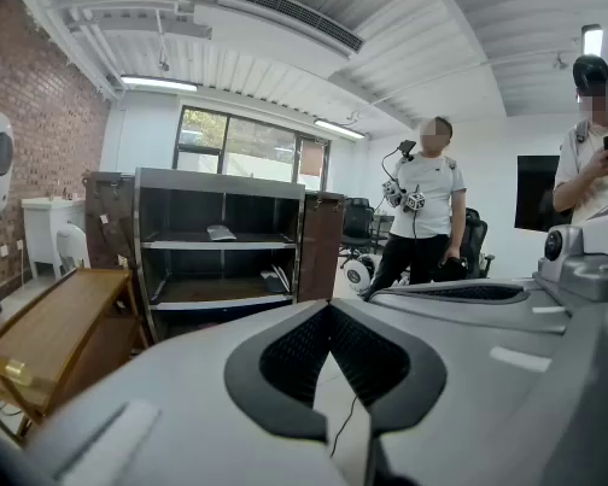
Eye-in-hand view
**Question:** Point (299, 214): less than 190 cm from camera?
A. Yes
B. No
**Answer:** A

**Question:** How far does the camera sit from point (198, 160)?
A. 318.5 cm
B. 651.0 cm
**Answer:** A

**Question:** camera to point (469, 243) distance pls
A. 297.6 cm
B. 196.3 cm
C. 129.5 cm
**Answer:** C

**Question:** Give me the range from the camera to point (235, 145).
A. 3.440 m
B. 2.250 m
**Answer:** A

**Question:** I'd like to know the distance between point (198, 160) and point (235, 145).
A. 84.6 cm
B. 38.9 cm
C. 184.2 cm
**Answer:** A

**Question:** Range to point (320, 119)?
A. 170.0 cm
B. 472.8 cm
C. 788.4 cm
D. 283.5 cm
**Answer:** D

